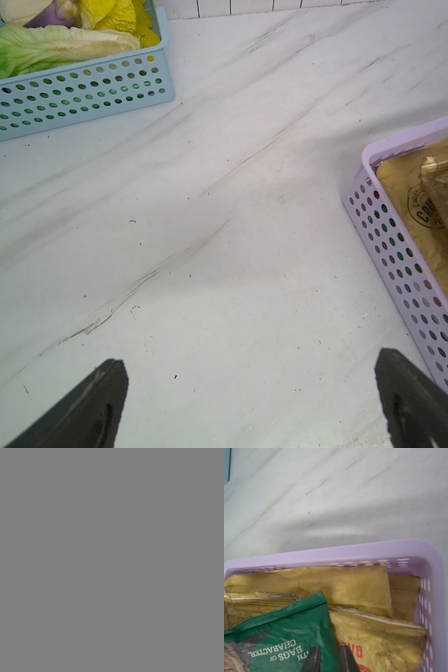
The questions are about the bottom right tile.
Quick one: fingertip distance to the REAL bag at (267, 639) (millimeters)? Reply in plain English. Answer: Straight-line range from the fingertips to the REAL bag at (267, 639): 75 mm.
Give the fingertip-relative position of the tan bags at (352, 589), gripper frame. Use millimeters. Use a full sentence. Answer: In the end effector's own frame, reaching the tan bags at (352, 589) takes a move of 19 mm to the right, 15 mm up and 48 mm forward.
